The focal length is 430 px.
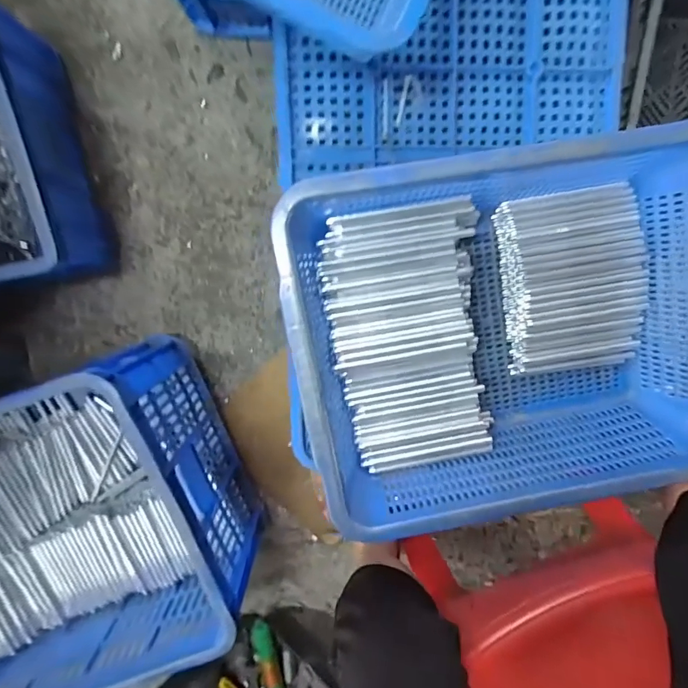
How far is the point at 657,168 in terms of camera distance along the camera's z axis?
16.78 inches

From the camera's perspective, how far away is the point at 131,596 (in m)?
0.782

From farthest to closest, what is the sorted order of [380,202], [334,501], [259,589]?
[259,589] > [380,202] > [334,501]

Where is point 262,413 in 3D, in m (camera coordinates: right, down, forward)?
(-0.151, 0.130, 0.817)

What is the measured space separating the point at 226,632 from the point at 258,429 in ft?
1.046

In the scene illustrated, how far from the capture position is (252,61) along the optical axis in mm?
694

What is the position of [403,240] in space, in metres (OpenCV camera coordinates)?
(0.064, -0.111, 0.452)

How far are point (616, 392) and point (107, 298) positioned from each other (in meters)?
0.809

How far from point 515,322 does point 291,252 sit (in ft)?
0.940

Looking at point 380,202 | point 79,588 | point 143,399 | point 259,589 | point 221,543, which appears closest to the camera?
point 380,202

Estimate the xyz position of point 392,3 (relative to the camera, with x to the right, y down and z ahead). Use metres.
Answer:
(0.052, -0.362, 0.441)

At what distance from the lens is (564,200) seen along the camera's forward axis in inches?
18.12

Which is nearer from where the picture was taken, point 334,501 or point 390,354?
point 334,501

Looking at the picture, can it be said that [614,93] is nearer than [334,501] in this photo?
No

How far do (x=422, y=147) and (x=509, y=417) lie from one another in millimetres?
348

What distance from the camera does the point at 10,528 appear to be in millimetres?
743

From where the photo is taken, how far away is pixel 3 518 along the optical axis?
0.742 metres

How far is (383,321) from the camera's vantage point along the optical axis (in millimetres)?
468

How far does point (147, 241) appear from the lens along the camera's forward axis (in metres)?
0.745

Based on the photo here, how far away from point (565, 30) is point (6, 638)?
1201mm

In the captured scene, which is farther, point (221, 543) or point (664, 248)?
point (221, 543)

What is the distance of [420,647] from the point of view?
0.389 m

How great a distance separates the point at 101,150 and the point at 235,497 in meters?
0.620
